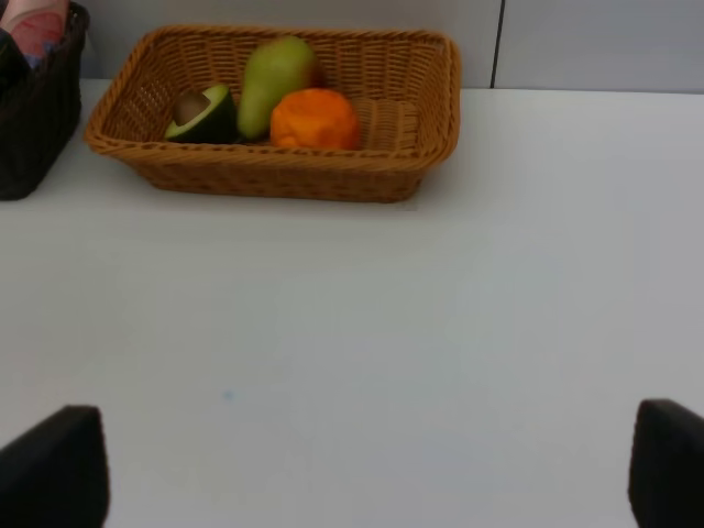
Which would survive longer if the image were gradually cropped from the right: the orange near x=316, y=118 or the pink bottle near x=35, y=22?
the pink bottle
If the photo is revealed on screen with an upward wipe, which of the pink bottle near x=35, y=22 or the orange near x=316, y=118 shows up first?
the orange
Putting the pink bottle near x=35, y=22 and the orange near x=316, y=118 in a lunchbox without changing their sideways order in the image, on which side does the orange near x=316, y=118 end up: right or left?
right
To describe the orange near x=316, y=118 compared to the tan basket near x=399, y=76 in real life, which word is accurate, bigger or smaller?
smaller
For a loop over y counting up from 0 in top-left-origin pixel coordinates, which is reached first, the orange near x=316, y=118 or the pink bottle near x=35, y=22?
the pink bottle
